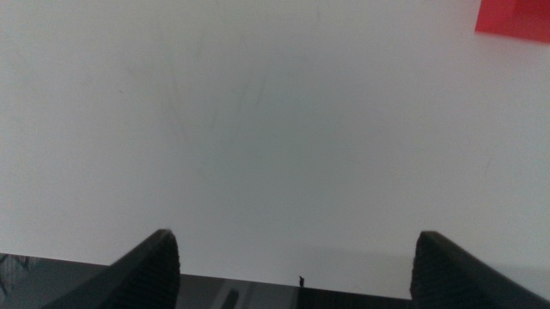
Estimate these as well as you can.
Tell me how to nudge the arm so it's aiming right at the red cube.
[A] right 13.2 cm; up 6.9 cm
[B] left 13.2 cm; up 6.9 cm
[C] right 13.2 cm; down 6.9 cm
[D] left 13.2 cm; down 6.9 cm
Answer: [A]
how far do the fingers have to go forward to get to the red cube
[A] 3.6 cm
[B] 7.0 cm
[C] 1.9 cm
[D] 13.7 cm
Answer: [D]
